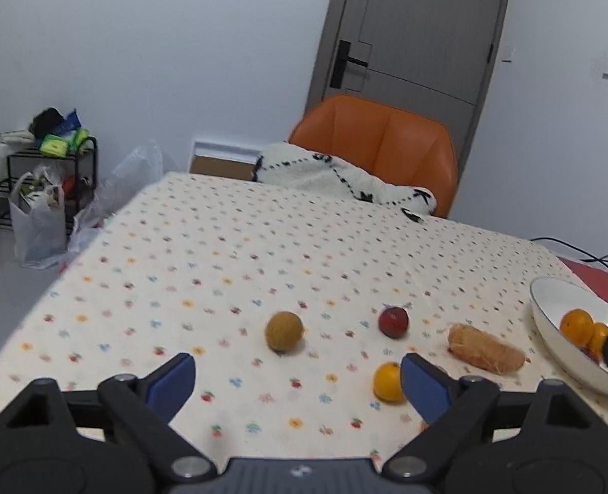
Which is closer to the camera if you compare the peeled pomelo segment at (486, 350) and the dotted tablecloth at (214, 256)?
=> the peeled pomelo segment
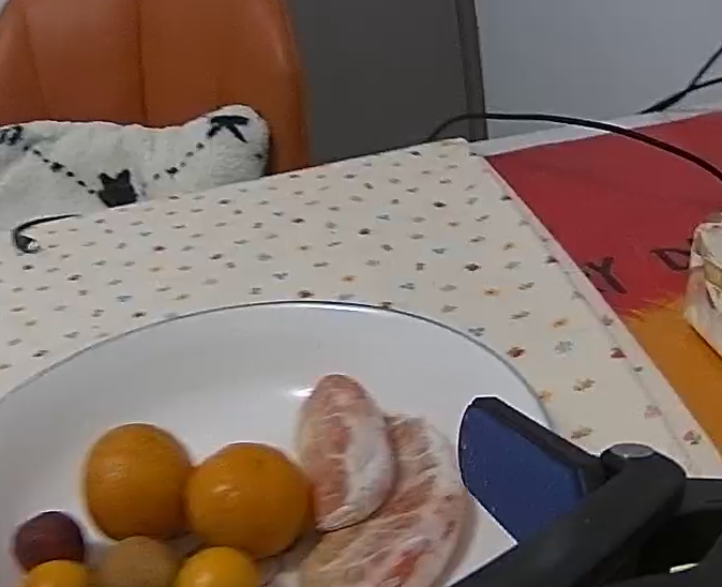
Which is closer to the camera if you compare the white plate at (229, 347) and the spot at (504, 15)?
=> the white plate at (229, 347)
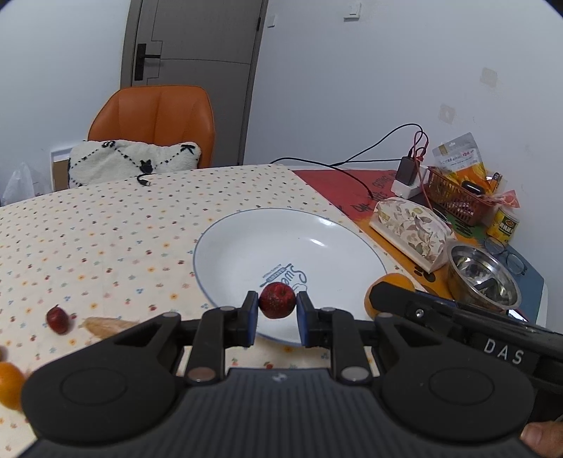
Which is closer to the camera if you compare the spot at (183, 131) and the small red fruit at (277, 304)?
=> the small red fruit at (277, 304)
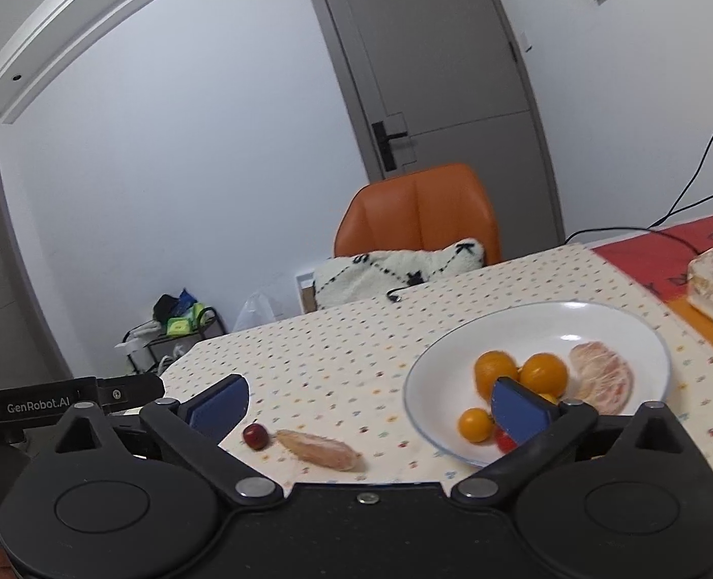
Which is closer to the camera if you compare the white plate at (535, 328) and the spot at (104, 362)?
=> the white plate at (535, 328)
